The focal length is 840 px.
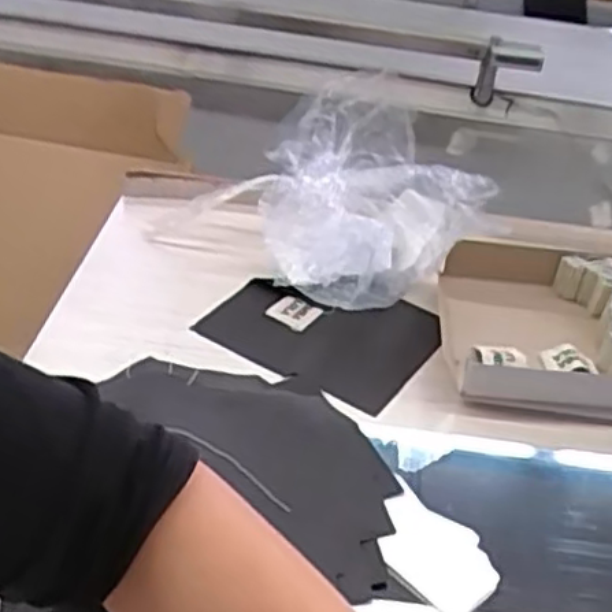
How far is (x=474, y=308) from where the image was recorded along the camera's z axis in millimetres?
707

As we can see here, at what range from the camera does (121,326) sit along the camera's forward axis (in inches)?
25.34

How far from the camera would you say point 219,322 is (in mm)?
651

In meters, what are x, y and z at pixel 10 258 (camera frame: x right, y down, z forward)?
(-0.321, -0.052, 0.923)

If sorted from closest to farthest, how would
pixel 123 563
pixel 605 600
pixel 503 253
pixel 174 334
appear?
pixel 123 563, pixel 605 600, pixel 174 334, pixel 503 253

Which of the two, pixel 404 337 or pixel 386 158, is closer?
pixel 404 337

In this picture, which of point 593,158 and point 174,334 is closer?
point 174,334

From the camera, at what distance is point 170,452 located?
35.0 centimetres

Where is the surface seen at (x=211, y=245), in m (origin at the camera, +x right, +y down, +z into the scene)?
(-0.083, -0.053, 0.739)

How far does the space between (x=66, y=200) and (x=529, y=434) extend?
542 mm

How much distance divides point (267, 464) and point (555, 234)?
1.417 feet

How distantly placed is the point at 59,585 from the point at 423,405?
346 mm

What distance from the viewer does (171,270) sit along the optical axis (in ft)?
2.305

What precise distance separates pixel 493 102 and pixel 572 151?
0.133 m

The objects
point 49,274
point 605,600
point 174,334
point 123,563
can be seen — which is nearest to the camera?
point 123,563

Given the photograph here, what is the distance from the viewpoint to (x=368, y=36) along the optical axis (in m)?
1.126

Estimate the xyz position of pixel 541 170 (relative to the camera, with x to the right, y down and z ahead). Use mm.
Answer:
(319, -184, 1121)

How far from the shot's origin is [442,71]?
46.33 inches

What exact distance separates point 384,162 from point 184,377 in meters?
0.320

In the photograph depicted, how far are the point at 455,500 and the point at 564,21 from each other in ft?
4.290

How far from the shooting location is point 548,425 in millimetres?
605

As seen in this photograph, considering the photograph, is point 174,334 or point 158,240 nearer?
point 174,334

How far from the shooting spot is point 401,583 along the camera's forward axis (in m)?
0.454
